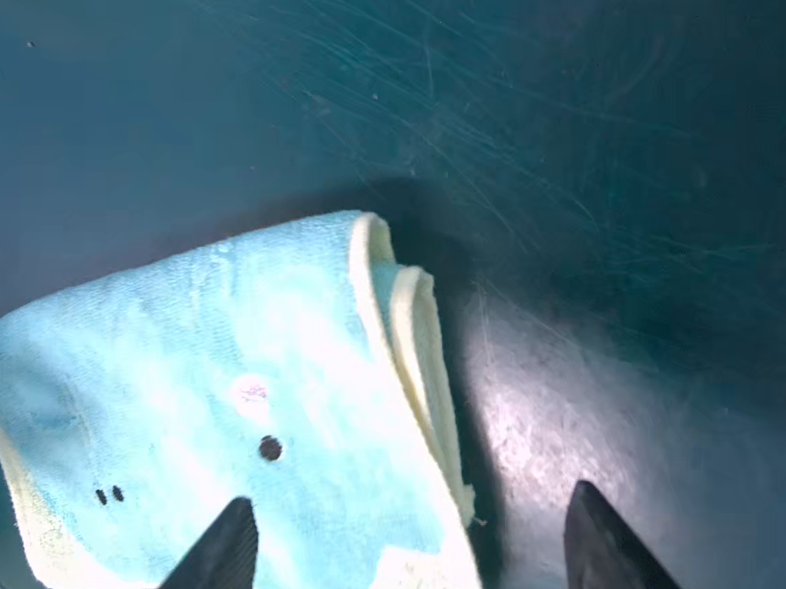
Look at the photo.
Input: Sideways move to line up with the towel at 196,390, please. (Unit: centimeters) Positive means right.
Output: -6.9
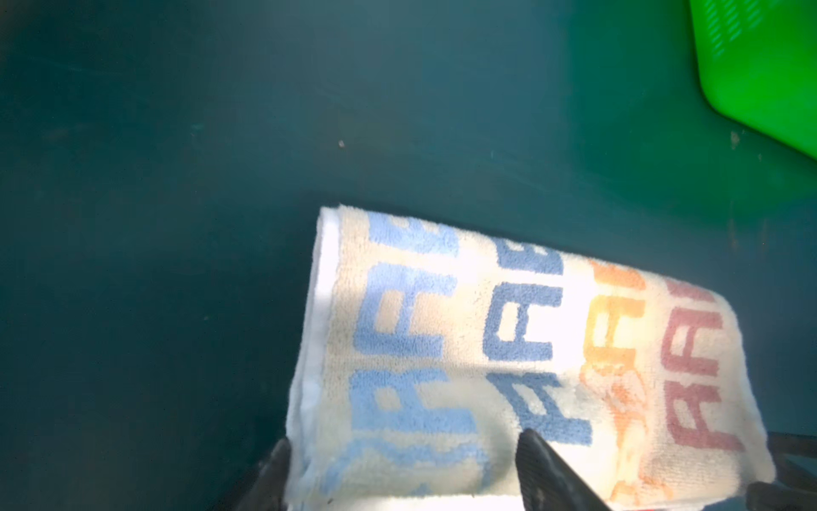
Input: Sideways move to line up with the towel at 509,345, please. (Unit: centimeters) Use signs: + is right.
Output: 4.9
